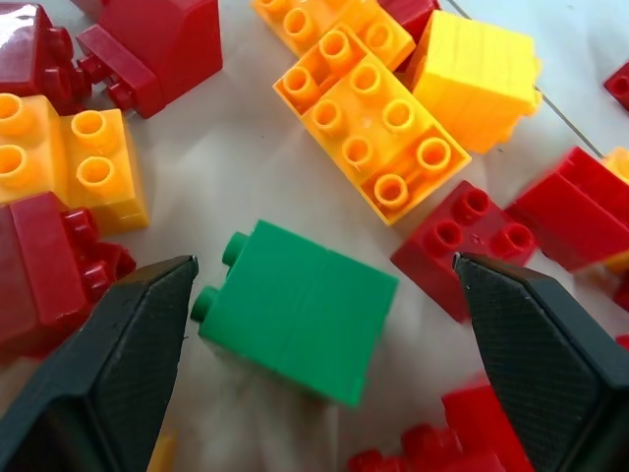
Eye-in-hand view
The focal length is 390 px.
depth of the small dark-green studded plastic brick at (x=300, y=308) (metres) = 0.091
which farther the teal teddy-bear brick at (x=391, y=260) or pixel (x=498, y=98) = not in this picture
